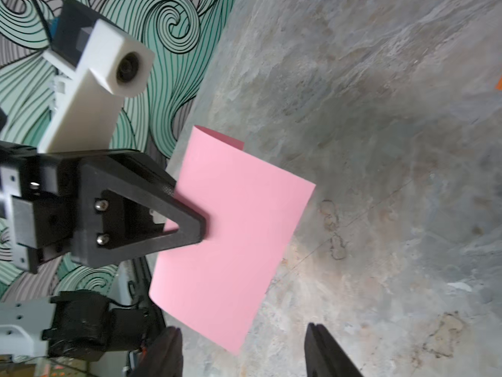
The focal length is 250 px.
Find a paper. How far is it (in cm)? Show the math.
Position in the image: (231, 234)
Endpoints: (178, 320), (254, 156)
Span in pixels = √((254 - 178)² + (320 - 156)²) = 181 px
Physical span ≈ 11.7 cm
Distance = focal length · physical span / span in pixels = 250 · 11.7 / 181 = 16.2 cm
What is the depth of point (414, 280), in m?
0.171
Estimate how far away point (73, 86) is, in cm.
15.4
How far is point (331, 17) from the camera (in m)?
0.303
